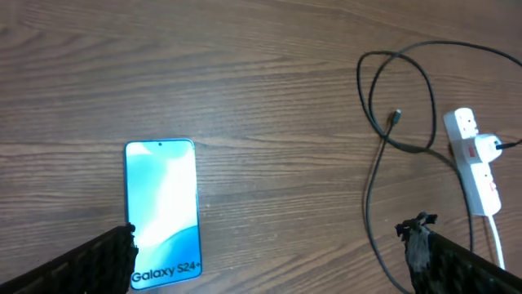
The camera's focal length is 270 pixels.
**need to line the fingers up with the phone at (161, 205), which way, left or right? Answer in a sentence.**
To bring the tool in line with the phone at (161, 205), nudge it left.

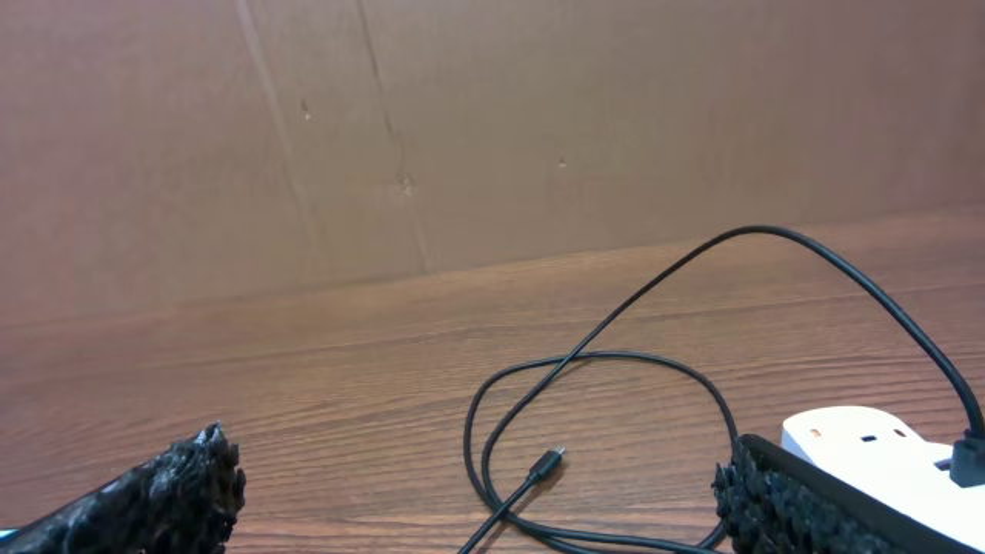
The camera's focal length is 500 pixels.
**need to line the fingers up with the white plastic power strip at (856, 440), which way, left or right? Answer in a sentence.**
To bring the tool in line with the white plastic power strip at (856, 440), nudge it right.

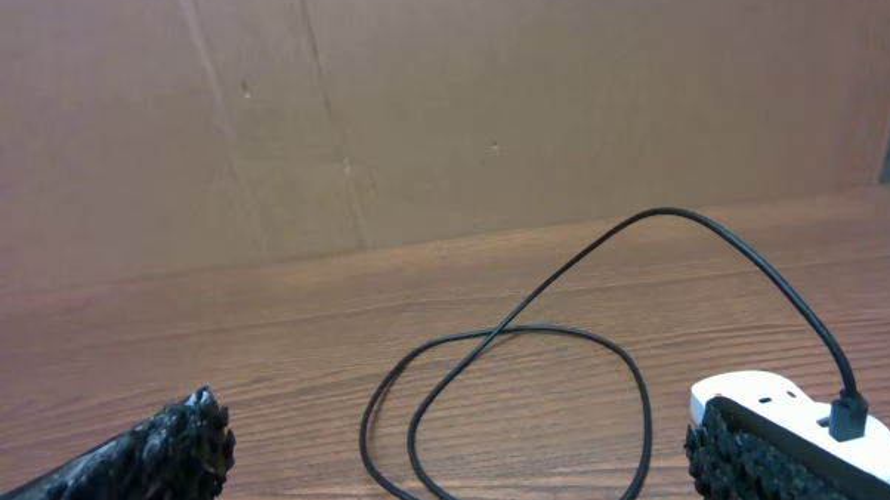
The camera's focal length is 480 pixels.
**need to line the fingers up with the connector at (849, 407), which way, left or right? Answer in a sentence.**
To bring the tool in line with the connector at (849, 407), nudge it right.

